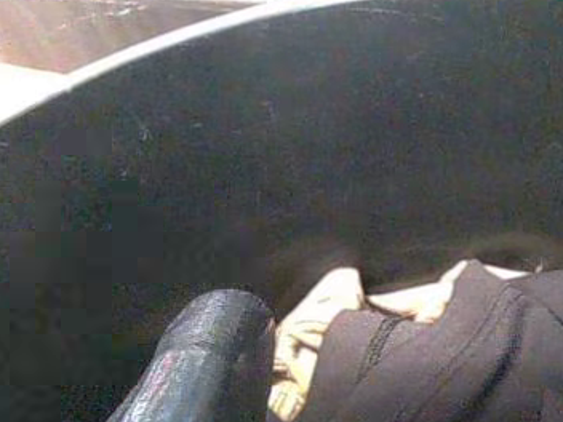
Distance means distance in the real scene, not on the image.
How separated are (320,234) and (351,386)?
8.1 cm

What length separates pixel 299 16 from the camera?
0.243 m

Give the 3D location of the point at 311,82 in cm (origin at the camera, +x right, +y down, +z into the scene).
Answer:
(1.2, -5.0, 25.7)

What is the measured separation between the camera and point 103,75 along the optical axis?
25.3 centimetres

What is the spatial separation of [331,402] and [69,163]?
0.134m

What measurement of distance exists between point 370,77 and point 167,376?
0.639 feet

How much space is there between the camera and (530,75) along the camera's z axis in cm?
21.6

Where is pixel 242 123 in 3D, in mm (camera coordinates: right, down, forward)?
(-15, -35, 271)

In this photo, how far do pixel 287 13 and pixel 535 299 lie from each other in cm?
14.2

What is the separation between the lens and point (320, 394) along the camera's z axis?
0.819ft

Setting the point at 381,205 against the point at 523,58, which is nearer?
the point at 523,58

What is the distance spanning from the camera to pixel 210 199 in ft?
0.941

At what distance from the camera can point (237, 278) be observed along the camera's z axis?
0.305 m

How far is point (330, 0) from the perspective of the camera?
239 mm

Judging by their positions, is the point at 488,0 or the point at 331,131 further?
the point at 331,131

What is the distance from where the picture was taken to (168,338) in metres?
0.085

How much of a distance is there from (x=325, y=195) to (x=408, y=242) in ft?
0.148

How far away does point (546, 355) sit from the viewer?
0.219m

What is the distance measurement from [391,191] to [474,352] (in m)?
0.087

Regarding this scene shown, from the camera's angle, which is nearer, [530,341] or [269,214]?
[530,341]

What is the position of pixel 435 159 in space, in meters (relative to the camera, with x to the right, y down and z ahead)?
(0.064, -0.022, 0.267)
